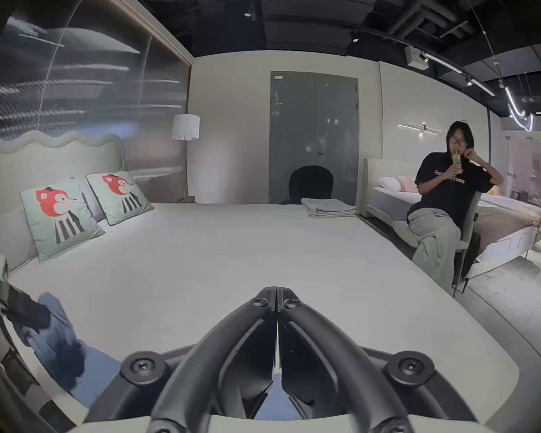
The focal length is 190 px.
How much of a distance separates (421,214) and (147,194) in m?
2.59

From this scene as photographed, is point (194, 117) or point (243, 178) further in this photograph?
point (243, 178)

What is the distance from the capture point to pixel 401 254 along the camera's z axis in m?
0.61

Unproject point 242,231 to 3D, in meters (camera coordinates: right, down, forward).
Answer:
(-0.132, 0.071, 0.881)

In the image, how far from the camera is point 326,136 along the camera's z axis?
275.7 centimetres

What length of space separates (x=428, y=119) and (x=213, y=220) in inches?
157.64

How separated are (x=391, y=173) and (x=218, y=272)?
120.26 inches

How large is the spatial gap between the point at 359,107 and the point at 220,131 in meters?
2.31

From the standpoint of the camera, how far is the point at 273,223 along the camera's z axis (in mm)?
989

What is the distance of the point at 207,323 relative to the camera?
35.4 centimetres

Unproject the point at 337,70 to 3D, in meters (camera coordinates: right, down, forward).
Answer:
(1.088, -2.421, 2.406)

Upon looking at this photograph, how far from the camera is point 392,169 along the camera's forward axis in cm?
259.9

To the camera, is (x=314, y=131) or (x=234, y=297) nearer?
(x=234, y=297)

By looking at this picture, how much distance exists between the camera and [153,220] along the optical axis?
1.03m

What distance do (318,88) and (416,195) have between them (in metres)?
2.21

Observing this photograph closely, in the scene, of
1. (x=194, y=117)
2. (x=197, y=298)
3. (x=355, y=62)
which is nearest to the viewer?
(x=197, y=298)

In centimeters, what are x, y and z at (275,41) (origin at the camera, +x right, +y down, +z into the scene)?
(2.8, -275.0, 217.2)

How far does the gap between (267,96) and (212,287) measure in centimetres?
297.4

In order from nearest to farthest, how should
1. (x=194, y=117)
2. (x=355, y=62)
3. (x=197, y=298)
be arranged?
(x=197, y=298), (x=194, y=117), (x=355, y=62)

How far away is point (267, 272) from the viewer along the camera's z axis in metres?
0.56

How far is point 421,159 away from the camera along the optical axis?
8.716 feet

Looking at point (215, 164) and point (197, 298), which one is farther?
point (215, 164)

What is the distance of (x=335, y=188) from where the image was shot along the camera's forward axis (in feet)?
9.81
